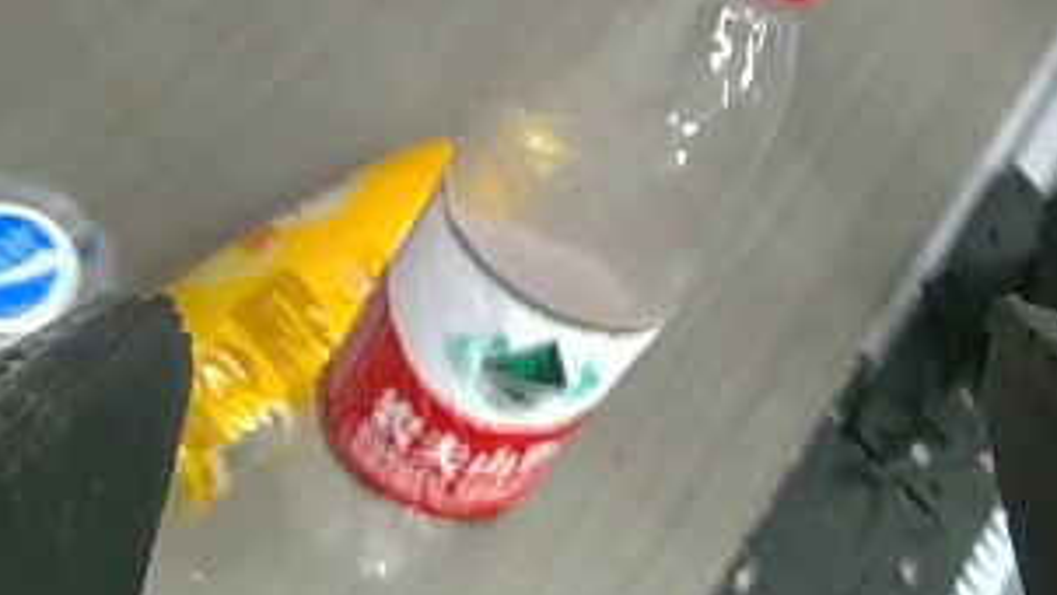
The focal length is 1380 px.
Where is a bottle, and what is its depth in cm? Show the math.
Location: (596, 180)
Opposite edges: (464, 133), (687, 284)
Apparent size = sqrt((687 - 464)^2 + (284 - 133)^2) = 269 px
Real size ≈ 6.0 cm
Distance from the camera = focal length * real size / apparent size = 1380 * 6.0 / 269 = 30.8 cm
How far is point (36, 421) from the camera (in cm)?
11.0
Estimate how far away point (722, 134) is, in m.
0.27
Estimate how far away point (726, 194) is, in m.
0.28
